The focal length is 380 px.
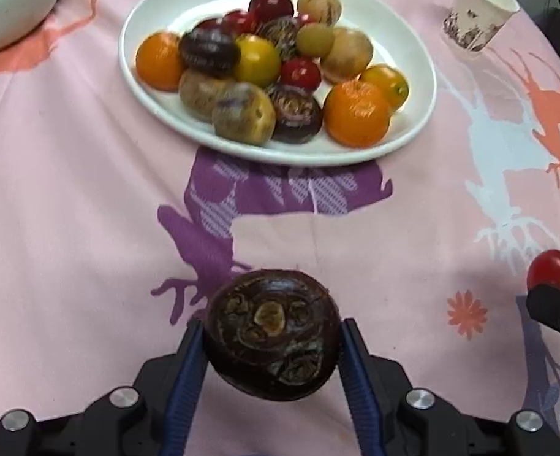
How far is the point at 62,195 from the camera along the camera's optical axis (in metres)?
0.21

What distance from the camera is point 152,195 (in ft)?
0.72

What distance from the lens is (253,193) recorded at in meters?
0.24

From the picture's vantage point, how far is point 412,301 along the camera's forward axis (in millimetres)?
229

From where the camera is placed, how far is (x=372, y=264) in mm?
234

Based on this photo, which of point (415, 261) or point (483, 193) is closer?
point (415, 261)

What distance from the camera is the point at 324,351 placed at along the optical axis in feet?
0.35

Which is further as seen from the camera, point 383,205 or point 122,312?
point 383,205

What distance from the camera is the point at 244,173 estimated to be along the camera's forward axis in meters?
0.24

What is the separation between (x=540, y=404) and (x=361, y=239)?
0.19m

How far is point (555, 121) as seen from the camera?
1.082 ft

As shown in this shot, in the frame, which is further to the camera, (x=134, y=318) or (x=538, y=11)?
(x=538, y=11)

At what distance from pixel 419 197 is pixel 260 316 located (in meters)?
0.19

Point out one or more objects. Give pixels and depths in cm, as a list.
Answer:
- bench (38, 234): 20.1 cm
- white plate (418, 81): 28.7 cm
- dark brown fruit (272, 343): 10.5 cm

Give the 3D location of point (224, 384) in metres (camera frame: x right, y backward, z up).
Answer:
(-0.030, -0.189, -0.084)

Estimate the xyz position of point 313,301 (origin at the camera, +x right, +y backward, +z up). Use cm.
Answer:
(1.0, -11.4, -2.2)

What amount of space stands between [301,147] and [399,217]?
8.2cm

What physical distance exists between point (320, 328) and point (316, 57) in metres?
0.21
